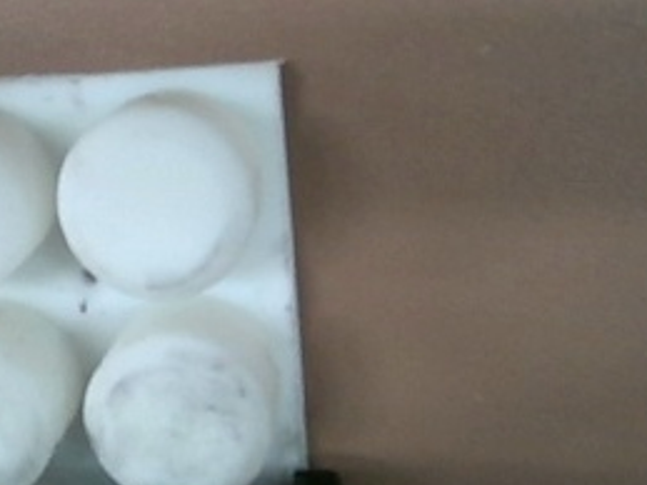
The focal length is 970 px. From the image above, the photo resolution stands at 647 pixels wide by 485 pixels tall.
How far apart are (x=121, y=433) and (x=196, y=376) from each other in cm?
1.4

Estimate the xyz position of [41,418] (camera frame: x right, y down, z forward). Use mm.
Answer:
(-41, 26, 138)

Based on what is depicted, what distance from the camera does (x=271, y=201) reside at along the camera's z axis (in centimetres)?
14.2

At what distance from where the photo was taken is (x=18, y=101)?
139 millimetres

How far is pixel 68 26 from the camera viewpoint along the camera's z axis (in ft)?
0.461

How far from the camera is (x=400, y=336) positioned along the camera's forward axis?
0.154 meters

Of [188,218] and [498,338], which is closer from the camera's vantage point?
[188,218]

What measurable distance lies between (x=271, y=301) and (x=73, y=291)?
0.030 meters

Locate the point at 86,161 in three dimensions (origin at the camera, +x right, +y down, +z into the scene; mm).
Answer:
(-31, -11, 123)

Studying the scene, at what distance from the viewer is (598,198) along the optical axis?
14.6cm

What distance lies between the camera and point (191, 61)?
0.142m

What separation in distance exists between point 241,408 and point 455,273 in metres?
0.039

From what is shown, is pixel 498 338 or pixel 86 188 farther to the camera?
pixel 498 338

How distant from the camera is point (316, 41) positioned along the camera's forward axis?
0.140m

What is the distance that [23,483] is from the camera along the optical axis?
140 millimetres

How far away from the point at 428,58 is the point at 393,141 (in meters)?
0.013

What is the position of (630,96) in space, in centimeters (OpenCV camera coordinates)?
(4.2, -2.1, 14.1)

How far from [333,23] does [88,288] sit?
0.177 ft

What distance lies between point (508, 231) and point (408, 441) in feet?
0.123

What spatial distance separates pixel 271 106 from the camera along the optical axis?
0.456ft
